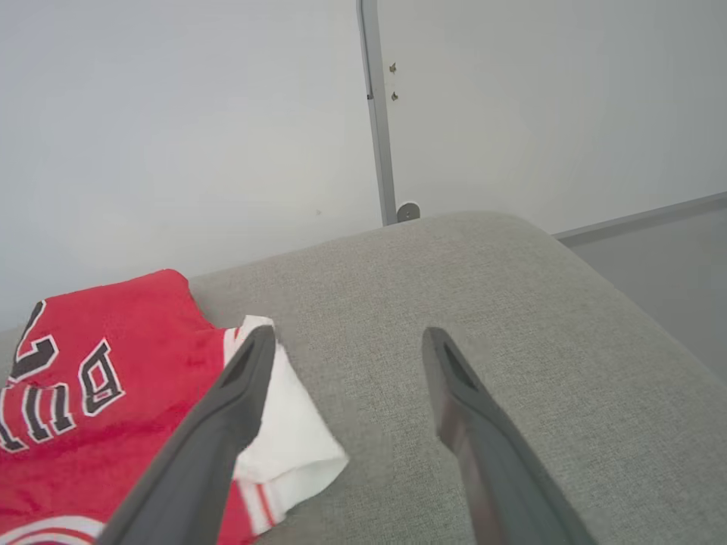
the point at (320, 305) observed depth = 334mm
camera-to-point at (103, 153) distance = 435mm
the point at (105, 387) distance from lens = 259mm
